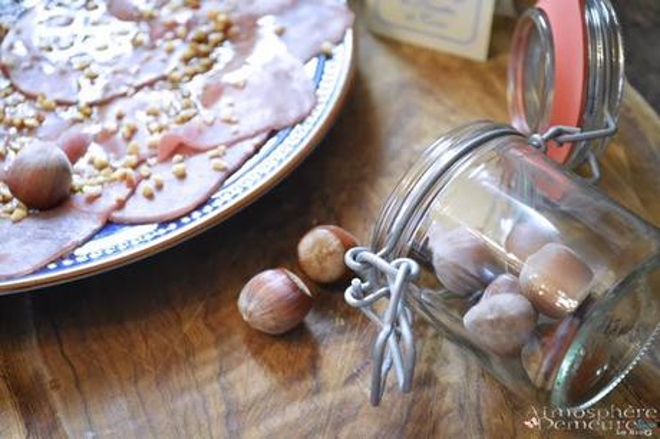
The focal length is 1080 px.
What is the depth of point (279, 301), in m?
0.31
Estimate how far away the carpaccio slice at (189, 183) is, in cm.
33.4
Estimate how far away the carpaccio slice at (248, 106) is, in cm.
35.8
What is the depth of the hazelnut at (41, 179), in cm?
32.8
